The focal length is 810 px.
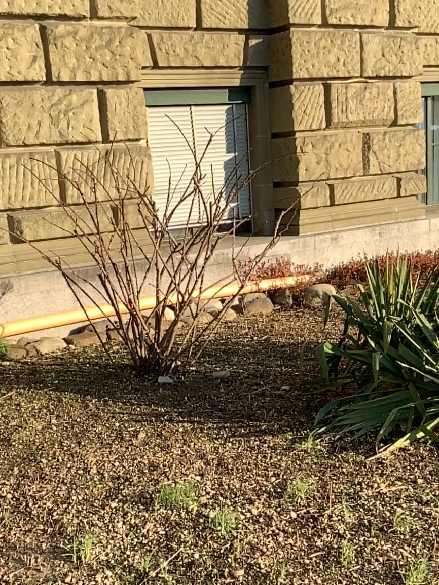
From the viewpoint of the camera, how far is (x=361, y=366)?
4.51 m

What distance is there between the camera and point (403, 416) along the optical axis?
408 centimetres

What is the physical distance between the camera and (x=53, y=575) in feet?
9.20

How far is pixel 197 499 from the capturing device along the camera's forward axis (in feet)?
11.1

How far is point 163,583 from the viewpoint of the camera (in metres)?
2.73

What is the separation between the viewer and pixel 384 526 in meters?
3.09

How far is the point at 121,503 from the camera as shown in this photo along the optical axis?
3353 mm

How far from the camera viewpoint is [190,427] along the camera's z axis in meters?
4.21

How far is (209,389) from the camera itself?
4796 millimetres
